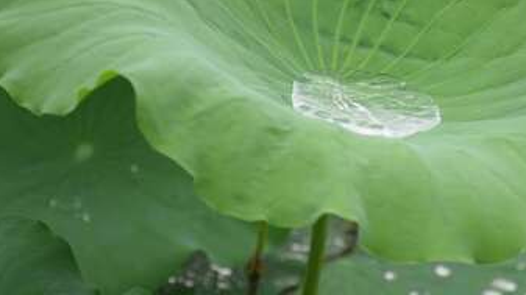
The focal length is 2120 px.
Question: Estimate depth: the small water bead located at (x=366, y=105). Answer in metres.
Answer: That's 1.132 m.

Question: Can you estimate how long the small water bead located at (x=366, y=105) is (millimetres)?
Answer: I make the small water bead located at (x=366, y=105) about 80 mm.

